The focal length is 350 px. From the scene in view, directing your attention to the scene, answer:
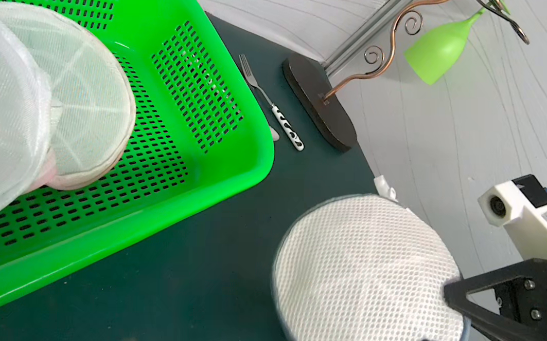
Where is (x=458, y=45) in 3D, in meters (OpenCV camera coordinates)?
(0.341, -0.215, 0.627)

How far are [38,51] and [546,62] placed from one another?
749 millimetres

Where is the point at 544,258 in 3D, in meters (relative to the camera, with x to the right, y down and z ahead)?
(0.209, 0.064, 0.263)

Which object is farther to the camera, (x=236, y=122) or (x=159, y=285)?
(x=236, y=122)

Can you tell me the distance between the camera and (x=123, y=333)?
0.281m

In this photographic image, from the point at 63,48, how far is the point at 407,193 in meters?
0.669

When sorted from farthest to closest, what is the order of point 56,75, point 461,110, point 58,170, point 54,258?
point 461,110 → point 56,75 → point 58,170 → point 54,258

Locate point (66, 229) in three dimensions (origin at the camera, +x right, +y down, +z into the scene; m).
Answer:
(-0.167, 0.045, 0.284)

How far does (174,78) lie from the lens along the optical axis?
0.412 m

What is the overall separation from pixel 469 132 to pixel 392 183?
7.27 inches

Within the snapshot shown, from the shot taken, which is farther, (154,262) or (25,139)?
(154,262)

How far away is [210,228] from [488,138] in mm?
562

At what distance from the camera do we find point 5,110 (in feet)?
0.778

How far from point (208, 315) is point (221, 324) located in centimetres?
1.6

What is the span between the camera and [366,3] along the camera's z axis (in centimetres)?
75.9

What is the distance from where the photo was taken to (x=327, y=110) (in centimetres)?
68.9

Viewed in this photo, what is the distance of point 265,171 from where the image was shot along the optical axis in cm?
34.1

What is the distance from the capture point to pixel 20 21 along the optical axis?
29.6 centimetres

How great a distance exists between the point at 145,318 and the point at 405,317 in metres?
0.210

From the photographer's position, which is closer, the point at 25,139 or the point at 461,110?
the point at 25,139

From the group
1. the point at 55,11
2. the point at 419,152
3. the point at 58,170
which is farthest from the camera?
the point at 419,152

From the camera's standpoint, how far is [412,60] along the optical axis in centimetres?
65.2

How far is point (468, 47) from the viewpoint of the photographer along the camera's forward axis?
26.97 inches
